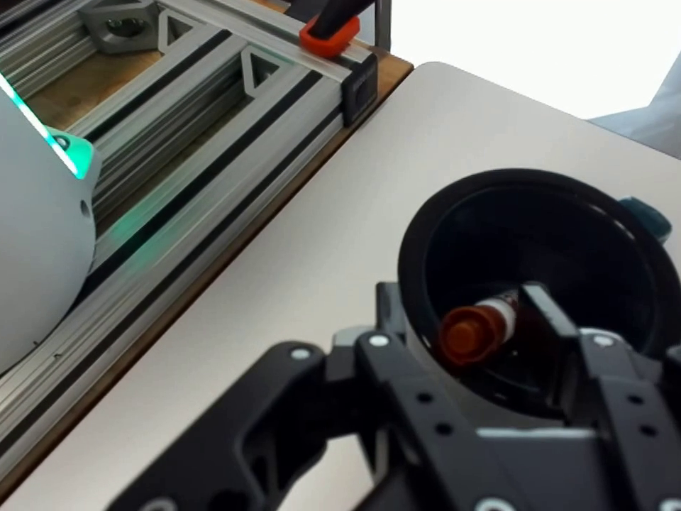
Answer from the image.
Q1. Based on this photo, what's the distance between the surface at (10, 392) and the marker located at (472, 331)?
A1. roughly 20.0 centimeters

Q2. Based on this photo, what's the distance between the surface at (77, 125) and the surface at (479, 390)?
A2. roughly 27.7 centimeters

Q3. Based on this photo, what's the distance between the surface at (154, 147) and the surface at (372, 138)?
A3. roughly 14.0 centimeters

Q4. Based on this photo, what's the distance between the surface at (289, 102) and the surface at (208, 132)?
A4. roughly 7.2 centimeters

